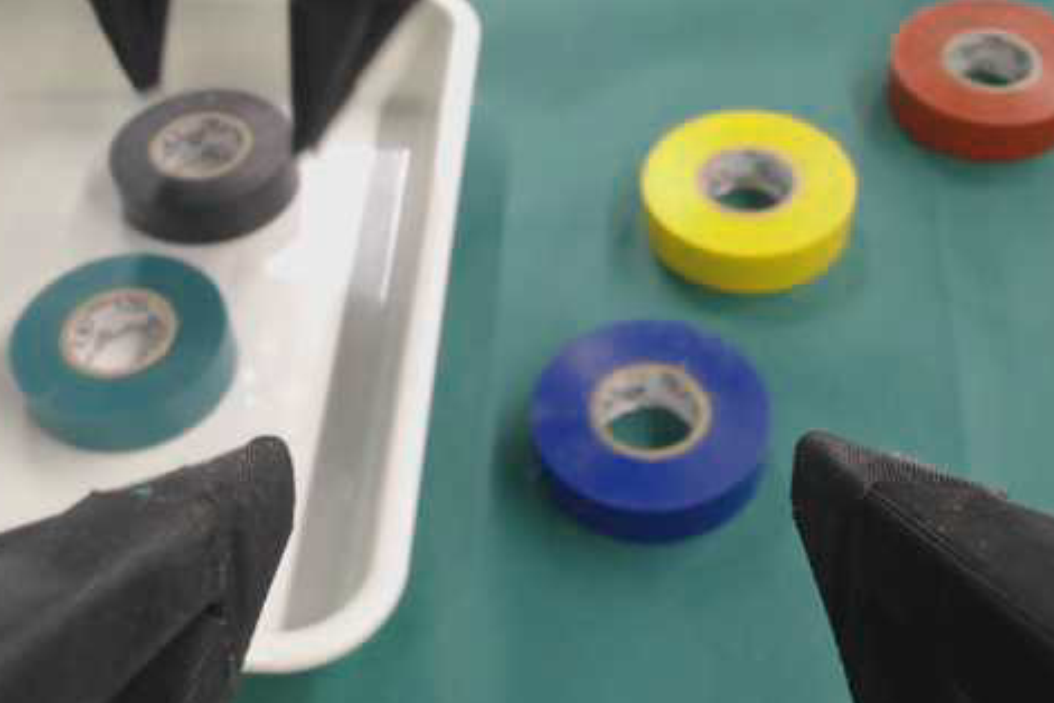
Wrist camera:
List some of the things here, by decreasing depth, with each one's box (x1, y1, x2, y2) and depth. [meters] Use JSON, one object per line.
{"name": "yellow tape roll", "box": [642, 110, 857, 293], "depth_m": 0.521}
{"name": "black tape roll", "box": [110, 90, 298, 244], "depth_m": 0.516}
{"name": "blue tape roll", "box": [9, 255, 235, 450], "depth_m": 0.470}
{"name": "blue tape roll", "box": [530, 320, 770, 542], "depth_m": 0.424}

